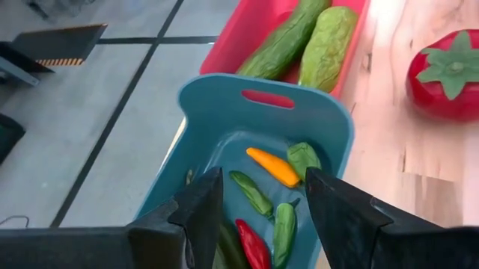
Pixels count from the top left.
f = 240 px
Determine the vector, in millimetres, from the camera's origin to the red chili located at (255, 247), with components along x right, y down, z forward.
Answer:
[11, 89, 194]
